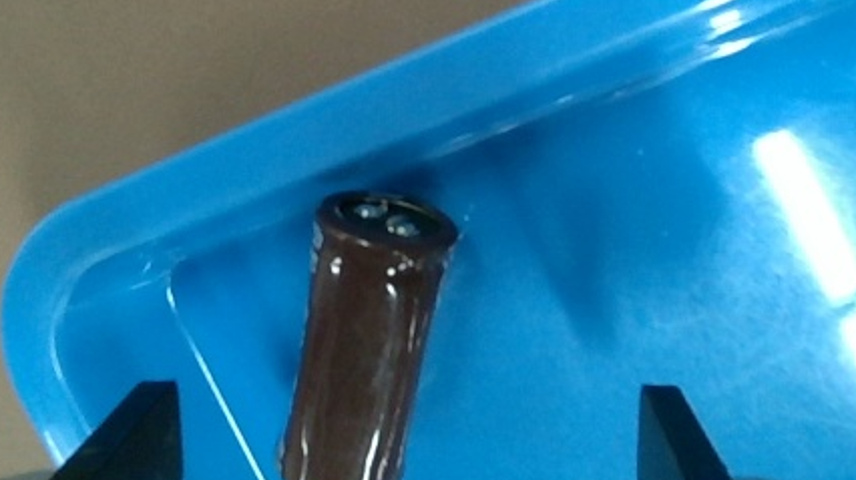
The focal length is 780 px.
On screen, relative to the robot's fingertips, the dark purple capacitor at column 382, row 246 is higher.
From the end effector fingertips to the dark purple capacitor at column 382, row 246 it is 4 cm.
